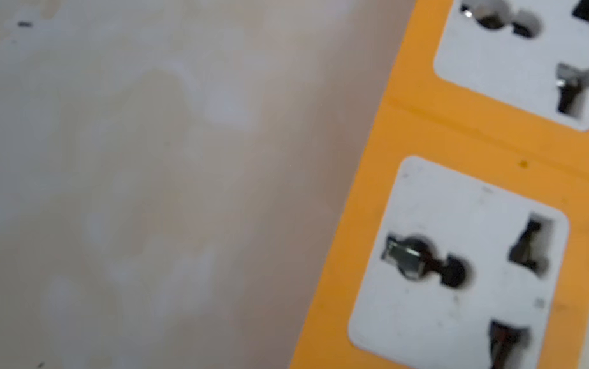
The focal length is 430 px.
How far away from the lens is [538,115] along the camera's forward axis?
73 millimetres

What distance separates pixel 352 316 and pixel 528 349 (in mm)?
30

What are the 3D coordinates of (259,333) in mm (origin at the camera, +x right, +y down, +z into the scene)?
(-7, 33, 105)

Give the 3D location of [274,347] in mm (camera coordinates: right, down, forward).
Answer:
(-4, 36, 104)

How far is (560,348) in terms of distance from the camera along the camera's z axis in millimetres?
65

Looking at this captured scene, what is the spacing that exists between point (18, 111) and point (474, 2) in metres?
0.113

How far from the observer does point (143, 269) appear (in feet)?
0.368

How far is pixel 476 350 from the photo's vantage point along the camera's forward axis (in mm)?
67

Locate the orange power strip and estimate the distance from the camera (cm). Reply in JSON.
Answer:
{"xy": [470, 203], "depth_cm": 7.1}

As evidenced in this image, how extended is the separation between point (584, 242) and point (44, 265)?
118mm

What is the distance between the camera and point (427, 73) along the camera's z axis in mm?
77

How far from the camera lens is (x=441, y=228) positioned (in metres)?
0.071

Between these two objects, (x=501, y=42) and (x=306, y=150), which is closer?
(x=501, y=42)

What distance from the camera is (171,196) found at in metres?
0.114

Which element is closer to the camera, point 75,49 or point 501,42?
point 501,42

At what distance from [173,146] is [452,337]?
8.0cm

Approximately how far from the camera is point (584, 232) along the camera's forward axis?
0.222ft
